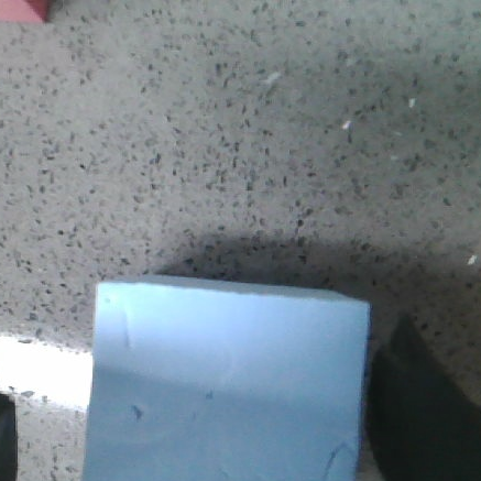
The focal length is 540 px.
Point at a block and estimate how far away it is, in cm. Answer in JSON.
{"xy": [225, 407], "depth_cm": 11.8}
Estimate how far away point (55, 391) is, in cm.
18.5
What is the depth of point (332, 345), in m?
0.116
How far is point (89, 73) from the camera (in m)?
0.188
